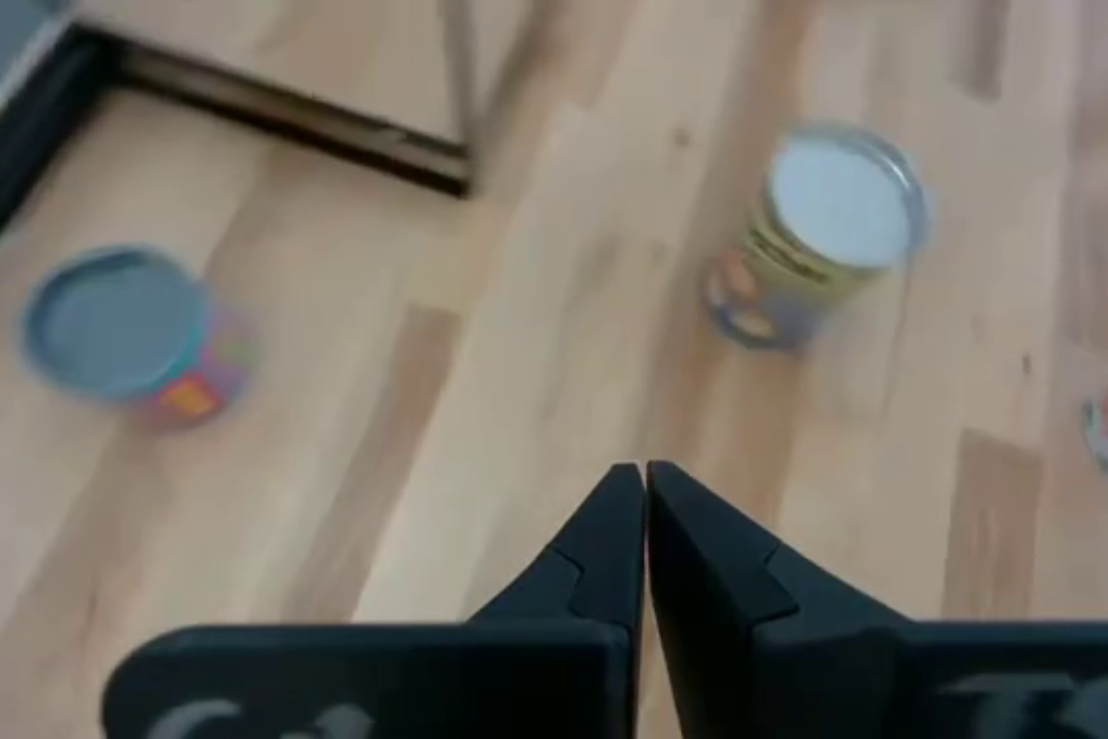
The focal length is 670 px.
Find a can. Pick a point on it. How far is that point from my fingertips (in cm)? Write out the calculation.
Where the fingertips would meet: at (642, 493), depth ≈ 11.0 cm
Can: at (134, 339), depth ≈ 26.2 cm
Forward = object depth - fingertip depth = 26.2 - 11.0 = 15.2 cm
Right of the fingertips ≈ -18.8 cm
Down from the fingertips ≈ -3.4 cm
Straight-line distance = √(forward² + right² + down²) = √(15.2² + (-18.8)² + (-3.4)²) = 24.4 cm
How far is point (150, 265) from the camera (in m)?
0.270
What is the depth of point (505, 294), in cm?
34.4
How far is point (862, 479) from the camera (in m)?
0.337
